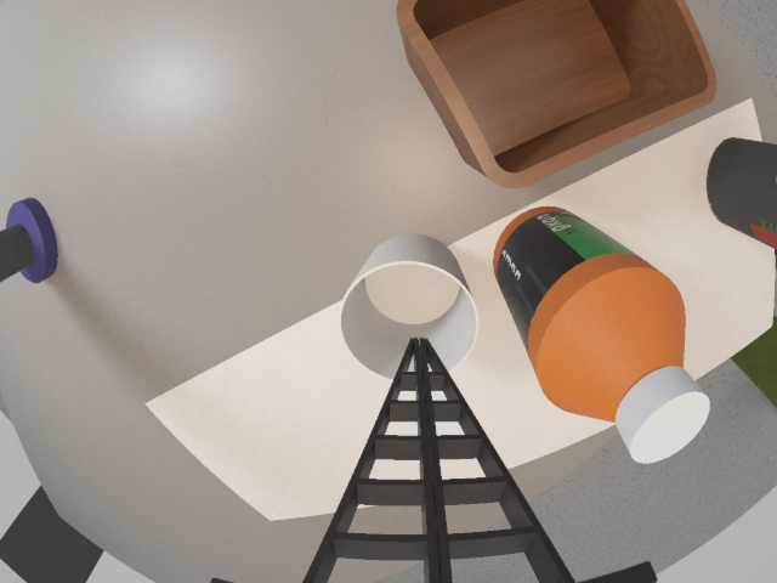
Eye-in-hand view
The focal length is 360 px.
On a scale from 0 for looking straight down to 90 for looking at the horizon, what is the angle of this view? 25 deg
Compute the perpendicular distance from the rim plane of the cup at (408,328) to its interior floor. 2.2 inches
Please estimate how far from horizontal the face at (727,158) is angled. 90 deg
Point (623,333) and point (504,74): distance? 5.9 inches
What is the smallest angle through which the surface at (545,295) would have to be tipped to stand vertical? 1 deg
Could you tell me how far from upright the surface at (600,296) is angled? 36 deg
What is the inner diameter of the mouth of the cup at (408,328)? 2.6 inches
